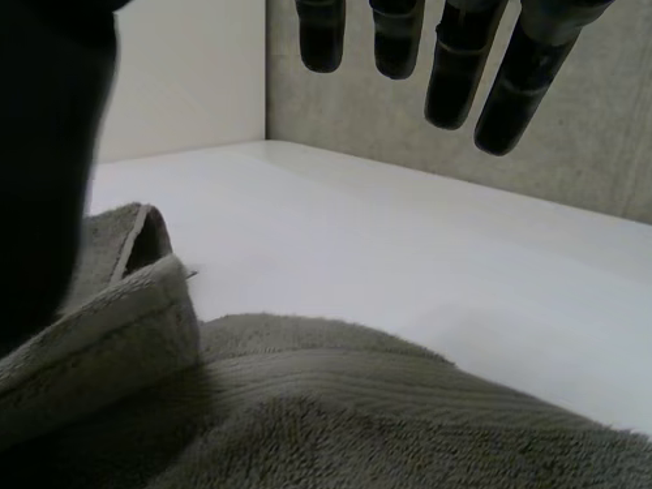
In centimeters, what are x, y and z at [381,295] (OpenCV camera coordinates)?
(4.0, 3.8, 38.1)

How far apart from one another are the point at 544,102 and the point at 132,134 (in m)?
0.535

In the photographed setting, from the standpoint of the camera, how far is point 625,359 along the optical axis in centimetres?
32.0

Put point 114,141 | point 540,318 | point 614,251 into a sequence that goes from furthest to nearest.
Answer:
point 114,141 → point 614,251 → point 540,318

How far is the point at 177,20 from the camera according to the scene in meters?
0.728

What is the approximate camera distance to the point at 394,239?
481mm

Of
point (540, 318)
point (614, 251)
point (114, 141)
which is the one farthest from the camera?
point (114, 141)

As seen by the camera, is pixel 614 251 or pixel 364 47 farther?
pixel 364 47

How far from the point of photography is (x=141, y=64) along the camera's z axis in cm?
70.5

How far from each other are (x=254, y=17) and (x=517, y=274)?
2.047ft

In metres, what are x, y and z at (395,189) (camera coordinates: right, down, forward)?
(0.084, -0.066, 0.630)

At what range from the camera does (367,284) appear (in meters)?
0.396

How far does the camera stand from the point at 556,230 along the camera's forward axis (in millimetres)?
521

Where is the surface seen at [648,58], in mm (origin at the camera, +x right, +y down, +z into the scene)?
(309, -179, 511)

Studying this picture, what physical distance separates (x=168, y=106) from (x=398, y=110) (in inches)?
13.13

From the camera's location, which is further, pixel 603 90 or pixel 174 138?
pixel 174 138

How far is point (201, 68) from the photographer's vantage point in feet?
2.554

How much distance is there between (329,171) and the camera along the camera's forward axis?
2.291ft

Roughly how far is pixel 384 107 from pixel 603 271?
403 millimetres

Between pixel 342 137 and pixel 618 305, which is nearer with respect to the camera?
pixel 618 305

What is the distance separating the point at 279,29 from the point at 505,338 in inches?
26.89

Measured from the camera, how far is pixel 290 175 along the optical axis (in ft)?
2.214

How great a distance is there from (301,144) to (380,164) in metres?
0.183
